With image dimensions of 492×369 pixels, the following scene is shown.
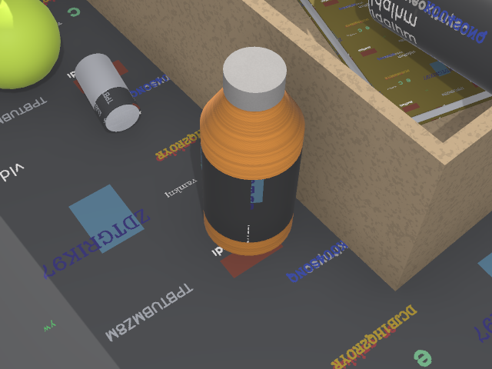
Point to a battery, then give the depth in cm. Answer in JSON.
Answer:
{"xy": [107, 93], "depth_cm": 48.2}

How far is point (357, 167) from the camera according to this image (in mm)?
394

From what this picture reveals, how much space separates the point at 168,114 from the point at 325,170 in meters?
0.13

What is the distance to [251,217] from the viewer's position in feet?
1.35

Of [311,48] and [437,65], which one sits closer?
[311,48]

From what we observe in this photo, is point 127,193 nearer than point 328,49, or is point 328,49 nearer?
point 127,193

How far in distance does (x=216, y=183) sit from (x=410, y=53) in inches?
7.89

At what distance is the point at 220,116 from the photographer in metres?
0.37

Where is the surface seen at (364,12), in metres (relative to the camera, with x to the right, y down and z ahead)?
(0.085, -0.124, 0.544)

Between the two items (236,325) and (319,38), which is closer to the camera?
(236,325)

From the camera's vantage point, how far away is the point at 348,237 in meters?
0.44

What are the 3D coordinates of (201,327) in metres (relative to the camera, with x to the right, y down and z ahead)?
(-0.025, 0.079, 0.417)

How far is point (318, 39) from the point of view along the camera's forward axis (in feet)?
1.79

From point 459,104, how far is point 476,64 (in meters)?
0.06

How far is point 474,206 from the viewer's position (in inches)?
16.83

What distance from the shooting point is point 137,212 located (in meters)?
0.46

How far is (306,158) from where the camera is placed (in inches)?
17.01

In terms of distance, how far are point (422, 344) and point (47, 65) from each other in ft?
0.96
